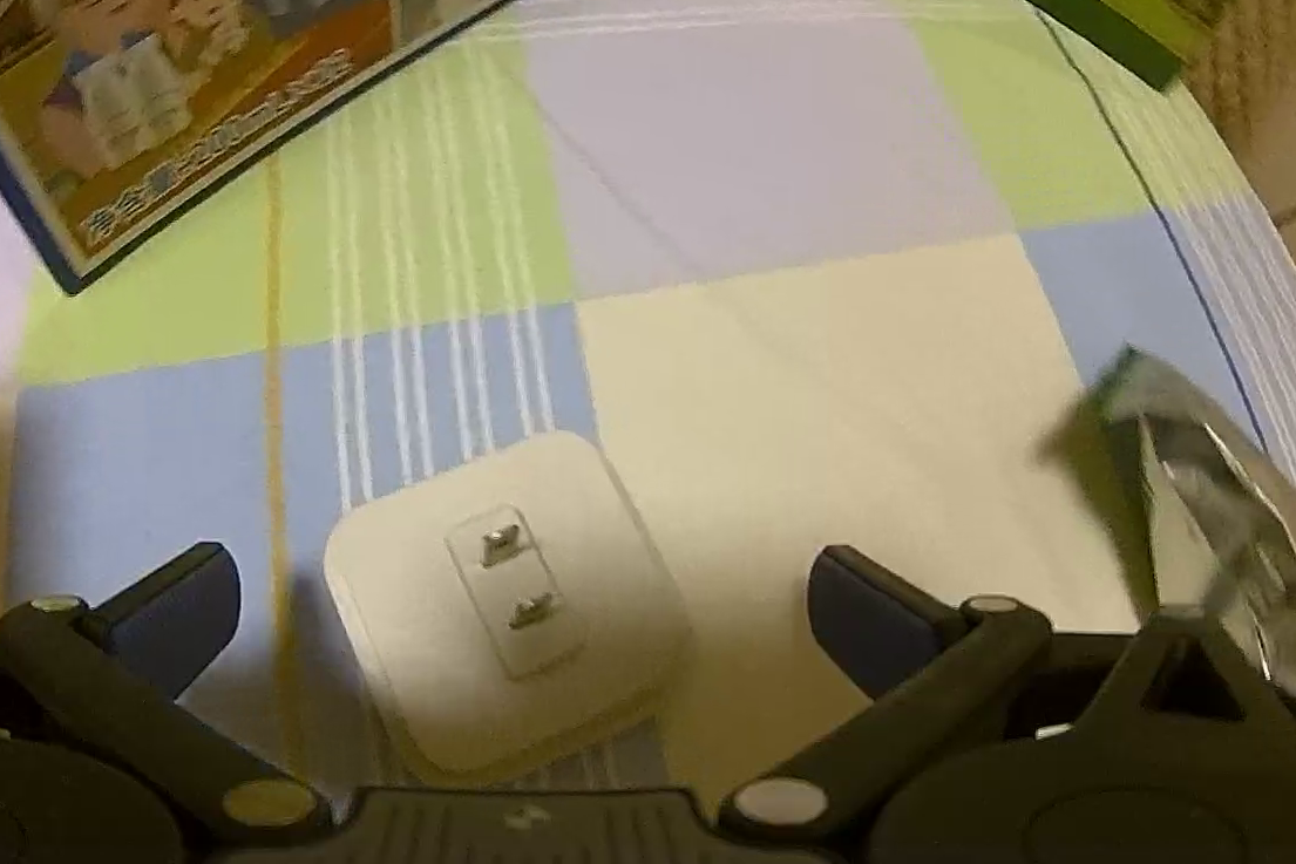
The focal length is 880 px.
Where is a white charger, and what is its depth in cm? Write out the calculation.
Position in the image: (507, 600)
Opposite edges: (364, 671), (657, 552)
Size in the image = √((657 - 364)² + (671 - 552)²) = 316 px
Real size ≈ 6.0 cm
Distance = focal length × real size / size in the image = 880 × 6.0 / 316 = 16.7 cm
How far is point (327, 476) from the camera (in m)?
0.20
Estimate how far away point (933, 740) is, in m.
0.07
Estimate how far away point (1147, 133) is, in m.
0.27
